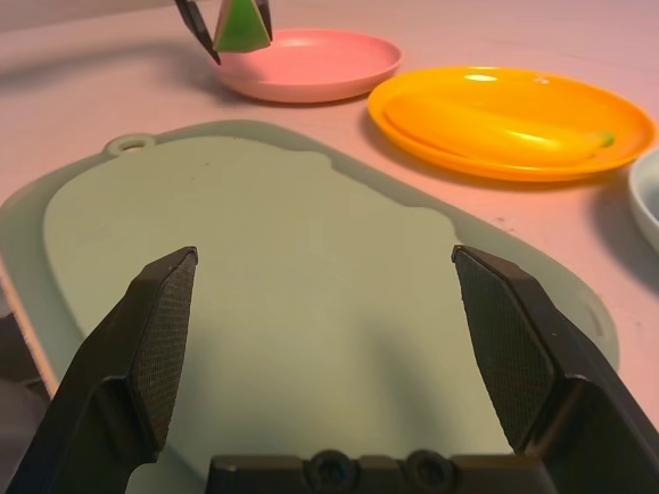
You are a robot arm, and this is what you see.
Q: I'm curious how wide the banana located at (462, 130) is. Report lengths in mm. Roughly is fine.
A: approx. 29 millimetres
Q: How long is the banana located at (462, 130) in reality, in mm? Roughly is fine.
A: approx. 135 millimetres
